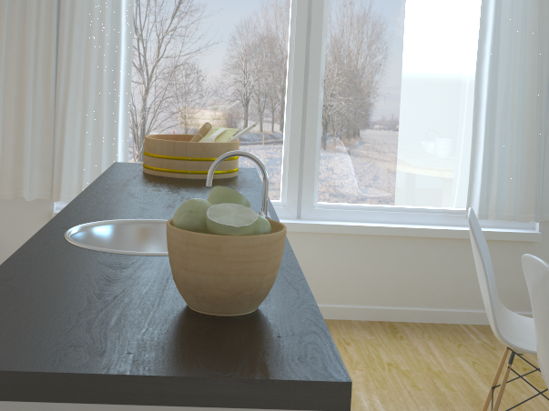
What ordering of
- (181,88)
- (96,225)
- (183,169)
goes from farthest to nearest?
(181,88), (183,169), (96,225)

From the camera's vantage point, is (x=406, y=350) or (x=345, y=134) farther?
(x=345, y=134)

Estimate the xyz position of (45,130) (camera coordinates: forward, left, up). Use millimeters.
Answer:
(4305, 1234, 402)

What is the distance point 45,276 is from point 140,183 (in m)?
1.31

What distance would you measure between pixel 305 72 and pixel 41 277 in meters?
3.21

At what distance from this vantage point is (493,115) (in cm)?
450

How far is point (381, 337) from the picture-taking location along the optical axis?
439 centimetres

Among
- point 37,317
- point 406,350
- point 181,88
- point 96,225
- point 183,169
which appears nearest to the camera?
point 37,317

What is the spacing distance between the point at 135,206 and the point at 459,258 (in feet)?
9.05

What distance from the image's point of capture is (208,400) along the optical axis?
1092 mm

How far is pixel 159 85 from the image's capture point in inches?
176

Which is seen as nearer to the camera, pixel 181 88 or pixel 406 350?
pixel 406 350

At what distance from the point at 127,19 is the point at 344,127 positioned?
137 cm

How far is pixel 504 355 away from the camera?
10.4ft

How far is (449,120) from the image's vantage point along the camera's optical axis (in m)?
4.63

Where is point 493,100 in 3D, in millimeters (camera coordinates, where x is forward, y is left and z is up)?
(4491, -1224, 586)

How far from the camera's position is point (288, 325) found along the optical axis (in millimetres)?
1327

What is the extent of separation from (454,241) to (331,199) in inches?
28.7

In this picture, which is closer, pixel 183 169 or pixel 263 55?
pixel 183 169

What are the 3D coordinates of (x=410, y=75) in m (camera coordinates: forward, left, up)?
(4.57, -0.78, 0.74)

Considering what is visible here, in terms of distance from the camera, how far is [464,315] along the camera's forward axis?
4715mm

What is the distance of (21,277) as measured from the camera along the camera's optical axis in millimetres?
1511

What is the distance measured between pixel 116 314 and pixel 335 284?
11.1ft
